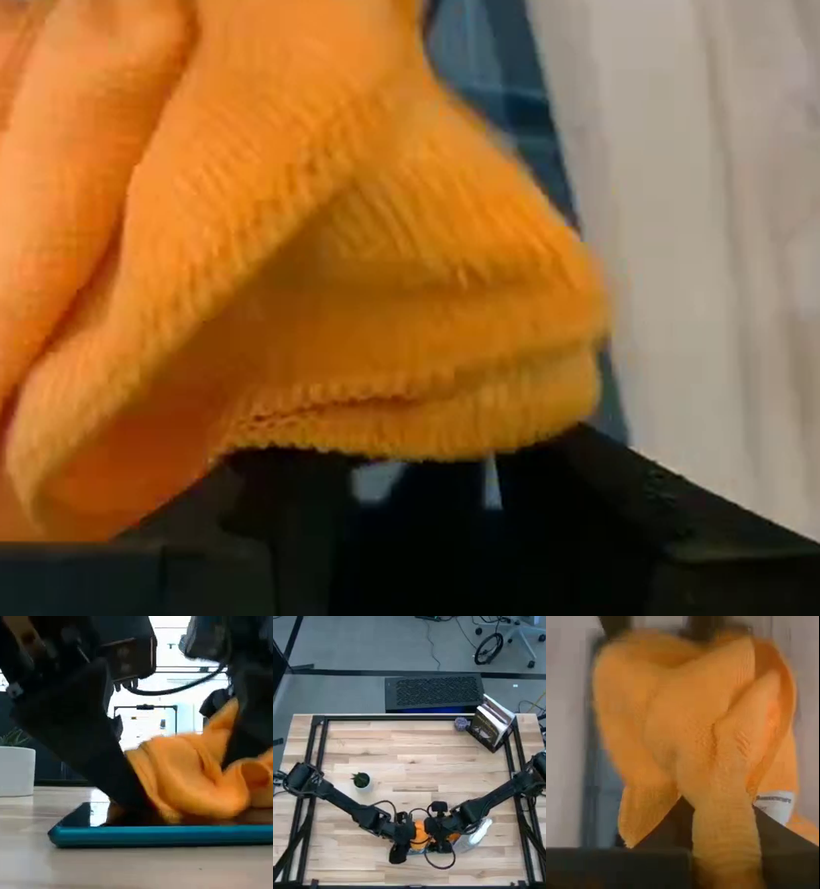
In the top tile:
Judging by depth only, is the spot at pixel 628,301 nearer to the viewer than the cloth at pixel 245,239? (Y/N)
N
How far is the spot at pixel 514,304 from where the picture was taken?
About 77 mm
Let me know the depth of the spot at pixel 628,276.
About 134 mm
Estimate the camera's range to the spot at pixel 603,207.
About 136 mm
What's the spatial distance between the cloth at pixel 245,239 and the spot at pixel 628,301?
About 88 mm
